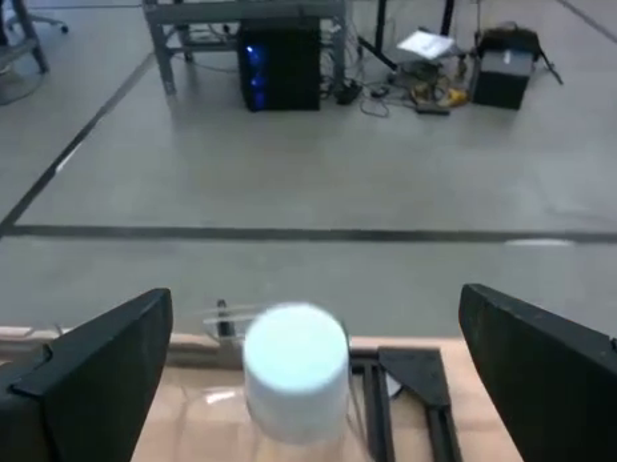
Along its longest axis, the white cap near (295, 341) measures 1.6 in.
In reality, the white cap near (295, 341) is 1.1 in wide.
